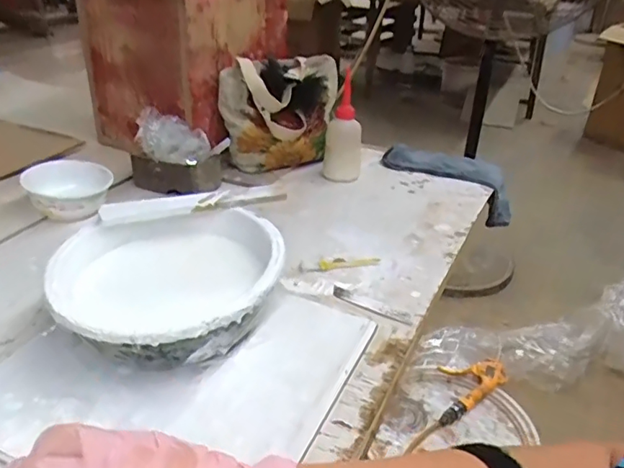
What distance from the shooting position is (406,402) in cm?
99.0

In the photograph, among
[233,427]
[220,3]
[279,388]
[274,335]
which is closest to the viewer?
[233,427]

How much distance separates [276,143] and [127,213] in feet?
1.178

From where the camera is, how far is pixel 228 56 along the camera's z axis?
2.788ft

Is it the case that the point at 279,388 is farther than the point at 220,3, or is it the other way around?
the point at 220,3

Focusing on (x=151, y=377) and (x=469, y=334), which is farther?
(x=469, y=334)

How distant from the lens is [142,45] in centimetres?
82.1

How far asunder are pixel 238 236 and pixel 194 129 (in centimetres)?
31.5

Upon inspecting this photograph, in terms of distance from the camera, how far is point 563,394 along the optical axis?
4.968 feet

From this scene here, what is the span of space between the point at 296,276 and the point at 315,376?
177mm

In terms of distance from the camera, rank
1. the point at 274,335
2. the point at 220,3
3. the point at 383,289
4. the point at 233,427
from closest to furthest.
the point at 233,427, the point at 274,335, the point at 383,289, the point at 220,3

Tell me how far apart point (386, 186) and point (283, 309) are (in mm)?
372

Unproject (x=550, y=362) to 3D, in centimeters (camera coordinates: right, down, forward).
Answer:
(64.1, 34.6, 144.6)

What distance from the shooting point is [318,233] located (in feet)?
2.389

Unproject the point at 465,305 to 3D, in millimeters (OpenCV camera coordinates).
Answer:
(484, 226, 1688)

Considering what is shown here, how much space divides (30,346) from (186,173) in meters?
0.336

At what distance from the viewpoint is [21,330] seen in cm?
55.6

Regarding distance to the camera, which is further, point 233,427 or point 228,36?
point 228,36

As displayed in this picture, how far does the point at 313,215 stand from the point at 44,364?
39.3cm

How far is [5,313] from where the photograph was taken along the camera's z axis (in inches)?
22.69

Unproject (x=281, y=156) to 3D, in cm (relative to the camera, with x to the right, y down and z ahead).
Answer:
(-5.1, -12.9, 89.3)

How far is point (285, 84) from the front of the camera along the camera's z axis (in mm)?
860

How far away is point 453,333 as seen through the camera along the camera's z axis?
1.366 meters
